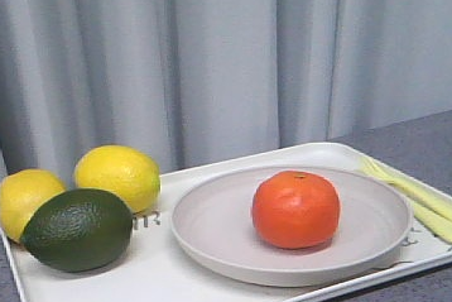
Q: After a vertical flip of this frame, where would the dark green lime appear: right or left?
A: Left
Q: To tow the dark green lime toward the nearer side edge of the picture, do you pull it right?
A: No
